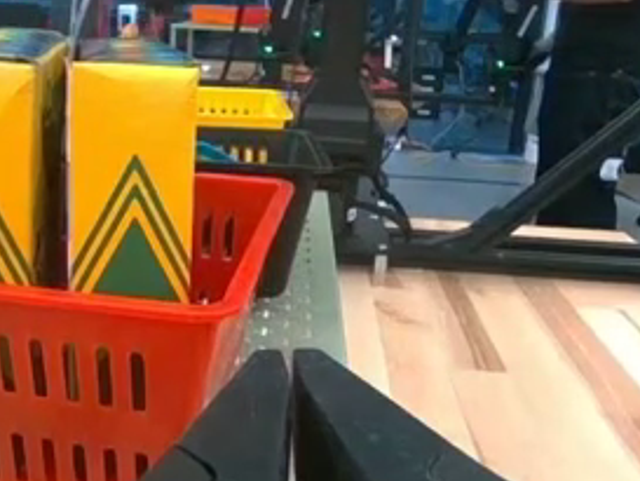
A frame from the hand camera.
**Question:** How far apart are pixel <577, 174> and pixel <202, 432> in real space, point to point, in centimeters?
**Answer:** About 75.8 cm

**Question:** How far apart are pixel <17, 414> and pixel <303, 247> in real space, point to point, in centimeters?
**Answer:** About 21.9 cm

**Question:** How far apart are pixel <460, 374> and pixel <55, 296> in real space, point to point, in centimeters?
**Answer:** About 45.9 cm

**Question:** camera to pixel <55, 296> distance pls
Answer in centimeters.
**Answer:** About 14.2 cm

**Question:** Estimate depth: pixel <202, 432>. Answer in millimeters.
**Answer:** About 77 mm

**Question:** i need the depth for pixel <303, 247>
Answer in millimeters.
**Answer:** About 367 mm

